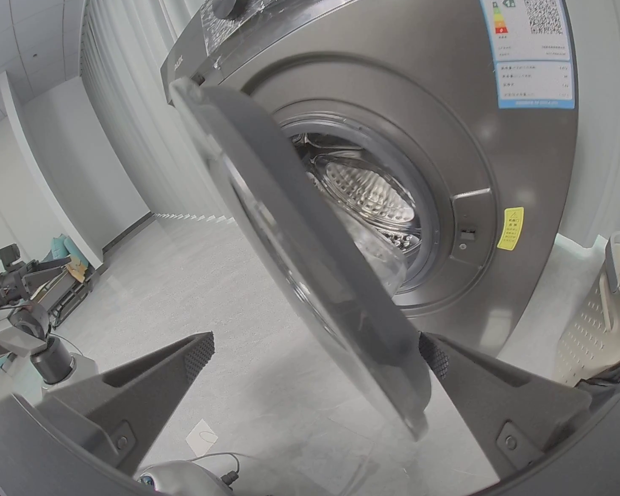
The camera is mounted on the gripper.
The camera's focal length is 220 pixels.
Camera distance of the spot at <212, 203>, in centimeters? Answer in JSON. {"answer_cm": 174.9}
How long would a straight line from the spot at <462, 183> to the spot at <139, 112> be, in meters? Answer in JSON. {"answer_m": 2.463}
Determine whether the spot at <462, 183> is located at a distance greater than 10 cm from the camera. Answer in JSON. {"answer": true}
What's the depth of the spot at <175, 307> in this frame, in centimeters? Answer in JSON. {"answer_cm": 111.3}
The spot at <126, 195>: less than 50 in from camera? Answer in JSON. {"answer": false}
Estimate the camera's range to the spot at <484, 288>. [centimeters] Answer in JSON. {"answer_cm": 24.4}
